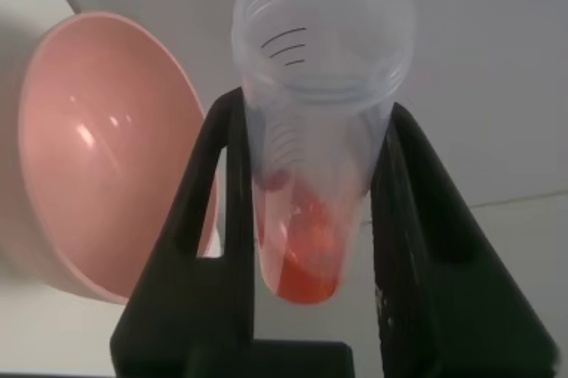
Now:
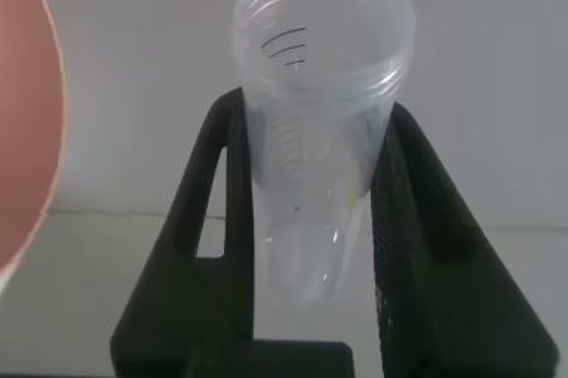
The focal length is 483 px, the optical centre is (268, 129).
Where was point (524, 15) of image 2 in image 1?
out of view
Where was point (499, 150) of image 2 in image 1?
out of view
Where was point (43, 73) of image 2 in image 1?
[189, 119]
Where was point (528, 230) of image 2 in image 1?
out of view
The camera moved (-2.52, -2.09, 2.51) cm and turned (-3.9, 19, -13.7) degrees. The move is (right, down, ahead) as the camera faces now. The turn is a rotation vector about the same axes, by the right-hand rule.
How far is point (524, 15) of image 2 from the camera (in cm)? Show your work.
In image 1: out of view, so can't triangulate
Estimated depth ≈ 26.3 cm
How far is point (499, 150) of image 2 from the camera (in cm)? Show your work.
In image 1: out of view, so can't triangulate
Estimated depth ≈ 32.2 cm
